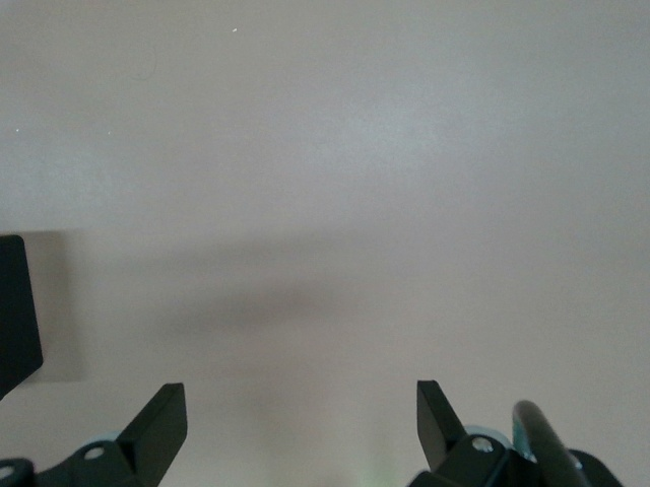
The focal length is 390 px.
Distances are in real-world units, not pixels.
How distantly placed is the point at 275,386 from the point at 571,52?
677mm

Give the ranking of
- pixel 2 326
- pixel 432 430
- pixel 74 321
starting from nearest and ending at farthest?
pixel 432 430, pixel 2 326, pixel 74 321

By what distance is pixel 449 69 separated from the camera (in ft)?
1.853

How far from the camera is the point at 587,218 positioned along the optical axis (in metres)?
0.596

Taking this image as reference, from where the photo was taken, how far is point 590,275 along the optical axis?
2.003 ft

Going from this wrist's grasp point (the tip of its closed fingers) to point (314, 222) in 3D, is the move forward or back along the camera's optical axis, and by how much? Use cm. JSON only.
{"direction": "forward", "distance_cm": 44.1}

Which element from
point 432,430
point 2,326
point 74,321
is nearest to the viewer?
point 432,430

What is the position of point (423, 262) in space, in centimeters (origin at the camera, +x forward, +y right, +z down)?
(61.2, 14.8, 2.7)

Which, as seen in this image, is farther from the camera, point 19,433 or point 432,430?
point 19,433

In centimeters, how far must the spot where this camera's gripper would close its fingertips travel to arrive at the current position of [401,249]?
46.6

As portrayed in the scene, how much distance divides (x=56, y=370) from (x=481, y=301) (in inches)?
27.94

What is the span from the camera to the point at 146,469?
0.121 metres

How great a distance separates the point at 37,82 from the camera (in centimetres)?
57.6

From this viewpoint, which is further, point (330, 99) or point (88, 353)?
point (88, 353)

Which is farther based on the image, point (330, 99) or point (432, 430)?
point (330, 99)

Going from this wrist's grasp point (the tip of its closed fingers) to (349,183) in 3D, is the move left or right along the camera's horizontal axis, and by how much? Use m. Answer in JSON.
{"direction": "right", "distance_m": 0.044}

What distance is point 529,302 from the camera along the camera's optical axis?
61.9cm

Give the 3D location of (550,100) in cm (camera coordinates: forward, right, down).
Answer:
(56.9, 32.6, -21.1)

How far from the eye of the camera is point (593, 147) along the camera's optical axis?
579mm

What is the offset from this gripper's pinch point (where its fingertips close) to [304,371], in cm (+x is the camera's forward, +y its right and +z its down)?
(48.1, -2.8, 14.9)

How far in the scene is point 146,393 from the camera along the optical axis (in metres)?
0.656

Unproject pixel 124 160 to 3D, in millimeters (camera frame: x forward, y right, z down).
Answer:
(593, -308, -128)

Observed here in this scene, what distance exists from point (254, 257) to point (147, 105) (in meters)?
0.276

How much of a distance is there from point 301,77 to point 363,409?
53.5cm

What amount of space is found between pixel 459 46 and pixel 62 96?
0.587 m

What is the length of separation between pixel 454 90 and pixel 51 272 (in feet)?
2.246

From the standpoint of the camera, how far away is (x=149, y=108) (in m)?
0.580
